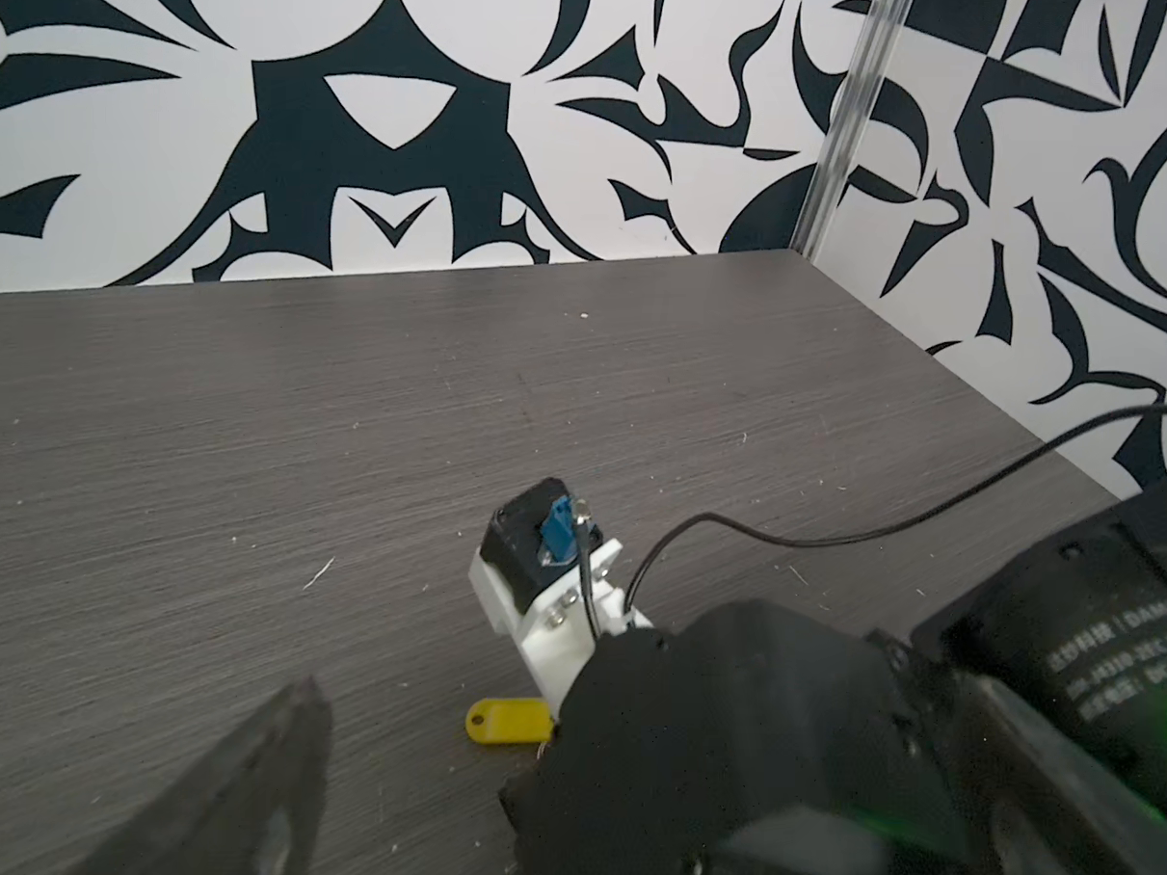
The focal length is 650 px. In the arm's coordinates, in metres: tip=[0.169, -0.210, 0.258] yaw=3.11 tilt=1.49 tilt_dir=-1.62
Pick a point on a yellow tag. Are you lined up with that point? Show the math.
Yellow tag: at (504, 722)
Spot straight below the gripper: (577, 869)
Offset right in the picture: about -0.010 m
Offset up in the picture: about 0.139 m
Picture right, in the arm's axes = (cos(yaw), sin(yaw)) = (cos(3.11), sin(3.11)) = (-1.000, 0.032)
Picture up, in the arm's axes = (-sin(yaw), cos(yaw)) = (-0.032, -1.000)
Move = offset right * picture right + offset up * picture up = -0.010 * (-1.000, 0.032) + 0.139 * (-0.032, -1.000) = (0.006, -0.139) m
Target = tip + move = (0.169, -0.210) + (0.006, -0.139) = (0.175, -0.349) m
Length of the move = sqrt(0.006^2 + (-0.139)^2) = 0.139 m
Lined up (within 0.02 m)? 0.139 >= 0.02, so no
